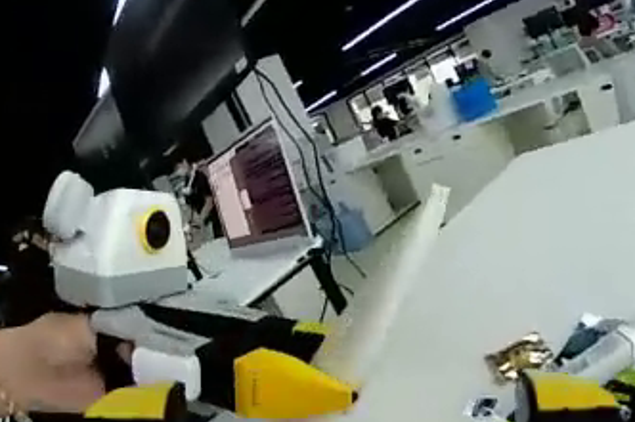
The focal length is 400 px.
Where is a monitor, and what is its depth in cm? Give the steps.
Pixel: (259, 203)
Opposite edges: (238, 139), (271, 241)
Size in pixels = sqrt((271 - 238)^2 + (241 - 139)^2) = 107 px
Actual size: about 21.6 cm
Depth = focal length * actual size / size in pixels = 400 * 21.6 / 107 = 80.7 cm
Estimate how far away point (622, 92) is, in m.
1.010
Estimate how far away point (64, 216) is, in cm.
17.7
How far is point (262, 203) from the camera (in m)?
0.775
